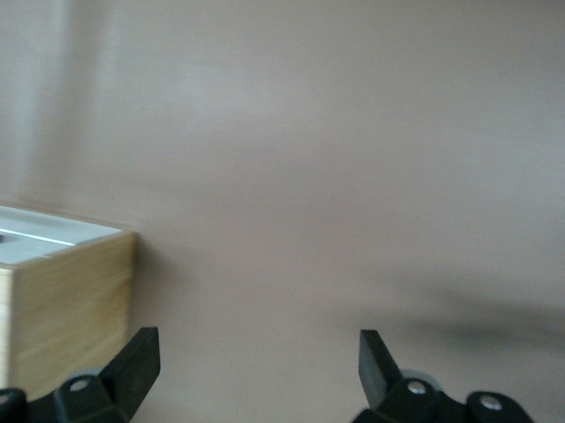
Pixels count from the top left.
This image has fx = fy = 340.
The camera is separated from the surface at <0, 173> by 54 cm.
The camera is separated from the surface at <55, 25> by 49 cm.
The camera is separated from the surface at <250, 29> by 45 cm.
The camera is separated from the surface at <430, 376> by 47 cm.
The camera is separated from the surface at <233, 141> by 47 cm.
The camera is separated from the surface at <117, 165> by 50 cm.
